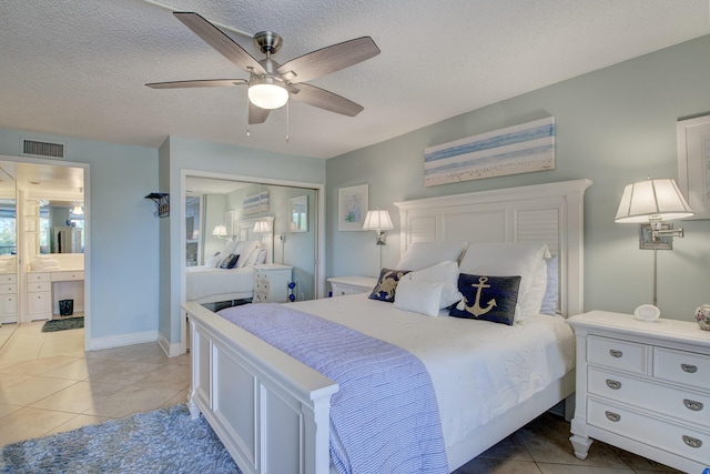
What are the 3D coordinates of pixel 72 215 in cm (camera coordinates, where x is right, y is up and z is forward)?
(-500, 37, 609)

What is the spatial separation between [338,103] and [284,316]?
4.45 ft

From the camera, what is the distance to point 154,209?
14.0 ft

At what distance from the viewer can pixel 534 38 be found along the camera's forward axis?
76.9 inches

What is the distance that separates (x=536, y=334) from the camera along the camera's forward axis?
198 centimetres

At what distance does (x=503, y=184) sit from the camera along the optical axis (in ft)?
9.35

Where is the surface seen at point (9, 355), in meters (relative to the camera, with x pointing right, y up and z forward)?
(-3.73, -1.28, 3.72)

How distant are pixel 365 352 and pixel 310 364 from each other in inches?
9.5

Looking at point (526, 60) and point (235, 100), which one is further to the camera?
point (235, 100)

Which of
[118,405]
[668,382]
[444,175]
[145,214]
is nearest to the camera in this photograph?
[668,382]

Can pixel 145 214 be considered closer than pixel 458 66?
No

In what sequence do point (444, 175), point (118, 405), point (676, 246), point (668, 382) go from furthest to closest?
point (444, 175) > point (118, 405) > point (676, 246) > point (668, 382)

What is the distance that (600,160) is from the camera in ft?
7.60

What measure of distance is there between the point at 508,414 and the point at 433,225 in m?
1.82

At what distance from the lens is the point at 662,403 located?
67.5 inches

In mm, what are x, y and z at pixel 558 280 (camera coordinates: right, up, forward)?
(1440, -306, 2436)

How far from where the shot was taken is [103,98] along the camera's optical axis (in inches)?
107

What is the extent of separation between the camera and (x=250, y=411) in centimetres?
162

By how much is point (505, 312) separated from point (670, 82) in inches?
66.1

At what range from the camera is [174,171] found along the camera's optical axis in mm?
3719

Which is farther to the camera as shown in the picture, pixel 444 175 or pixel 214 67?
pixel 444 175

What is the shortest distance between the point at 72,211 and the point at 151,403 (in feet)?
17.0

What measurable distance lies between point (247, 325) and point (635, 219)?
2.28m
